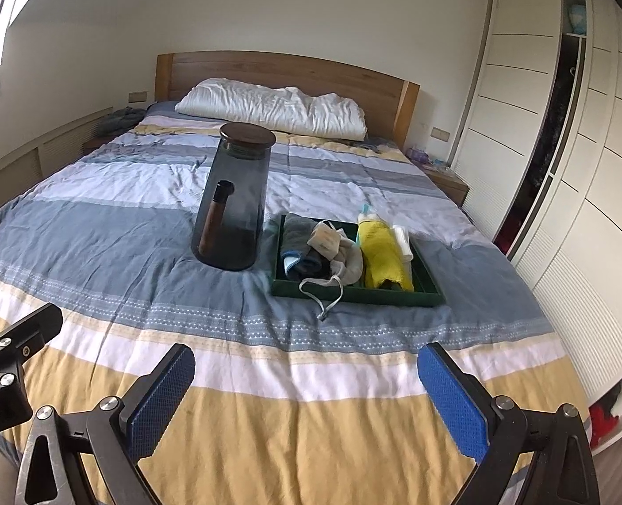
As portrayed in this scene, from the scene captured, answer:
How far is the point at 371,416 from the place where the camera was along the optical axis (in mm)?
297

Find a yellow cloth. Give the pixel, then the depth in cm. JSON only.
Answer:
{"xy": [379, 252], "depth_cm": 51.9}

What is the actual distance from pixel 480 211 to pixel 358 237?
1515 millimetres

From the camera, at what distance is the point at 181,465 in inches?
7.94

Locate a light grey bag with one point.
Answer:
(348, 265)

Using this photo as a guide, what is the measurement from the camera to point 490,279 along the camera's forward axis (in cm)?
59.7

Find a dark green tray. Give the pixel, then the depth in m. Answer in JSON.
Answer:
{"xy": [427, 289], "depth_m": 0.512}

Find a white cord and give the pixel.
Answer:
[324, 298]

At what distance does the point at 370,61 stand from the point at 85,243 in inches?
75.88

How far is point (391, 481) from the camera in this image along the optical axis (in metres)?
0.225

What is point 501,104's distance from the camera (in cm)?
135.1

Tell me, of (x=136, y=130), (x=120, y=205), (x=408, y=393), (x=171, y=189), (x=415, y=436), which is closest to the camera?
(x=415, y=436)

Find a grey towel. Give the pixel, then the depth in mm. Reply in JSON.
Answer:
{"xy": [297, 229], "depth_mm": 544}

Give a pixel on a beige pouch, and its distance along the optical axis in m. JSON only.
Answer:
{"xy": [324, 239], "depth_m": 0.494}

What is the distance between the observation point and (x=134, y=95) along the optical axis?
1.529 metres

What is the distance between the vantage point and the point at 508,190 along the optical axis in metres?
1.367

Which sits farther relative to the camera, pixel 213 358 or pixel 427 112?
pixel 427 112

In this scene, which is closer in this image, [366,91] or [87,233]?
[87,233]

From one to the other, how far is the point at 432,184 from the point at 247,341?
3.686 ft

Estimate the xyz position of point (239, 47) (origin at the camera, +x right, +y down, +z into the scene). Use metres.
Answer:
(-0.471, -1.392, 1.431)

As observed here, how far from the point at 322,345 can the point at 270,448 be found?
169mm

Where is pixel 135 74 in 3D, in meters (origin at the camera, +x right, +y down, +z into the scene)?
(-1.303, -1.370, 1.419)

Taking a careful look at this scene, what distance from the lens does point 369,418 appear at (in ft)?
0.965
